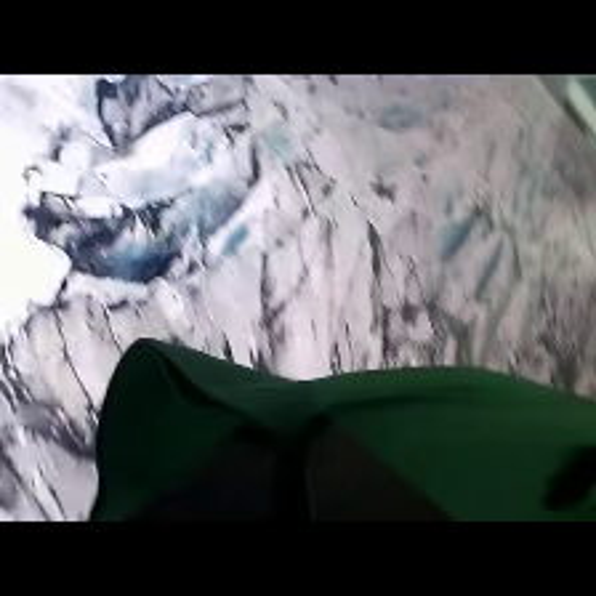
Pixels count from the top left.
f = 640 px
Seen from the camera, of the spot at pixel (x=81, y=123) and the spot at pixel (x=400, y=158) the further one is the spot at pixel (x=400, y=158).
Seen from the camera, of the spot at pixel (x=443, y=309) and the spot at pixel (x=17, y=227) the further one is the spot at pixel (x=443, y=309).
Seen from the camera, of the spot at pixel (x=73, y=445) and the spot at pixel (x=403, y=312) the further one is the spot at pixel (x=403, y=312).
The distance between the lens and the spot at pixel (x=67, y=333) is 24cm.
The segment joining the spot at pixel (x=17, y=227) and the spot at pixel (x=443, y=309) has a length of 27cm.
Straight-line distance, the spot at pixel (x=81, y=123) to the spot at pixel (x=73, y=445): 12cm.
